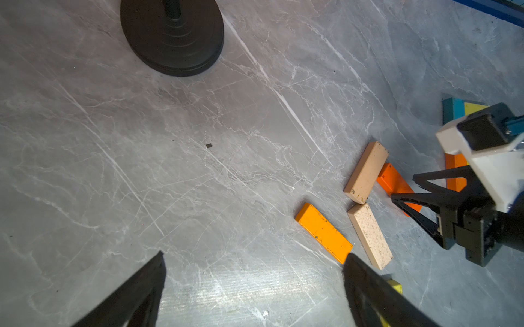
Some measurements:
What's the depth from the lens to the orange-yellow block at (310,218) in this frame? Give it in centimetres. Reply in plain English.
In camera coordinates, the orange-yellow block at (310,218) has a depth of 23.7 cm.

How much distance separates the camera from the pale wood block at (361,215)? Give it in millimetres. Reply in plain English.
From the lens, the pale wood block at (361,215) is about 257 mm away.

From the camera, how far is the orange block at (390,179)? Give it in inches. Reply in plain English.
Relative to the camera, the orange block at (390,179) sits at a depth of 10.9 in.

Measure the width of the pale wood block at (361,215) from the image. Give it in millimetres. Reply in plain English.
The width of the pale wood block at (361,215) is 33 mm.

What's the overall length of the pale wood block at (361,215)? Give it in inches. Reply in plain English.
Based on the photo, the length of the pale wood block at (361,215) is estimated at 3.6 in.

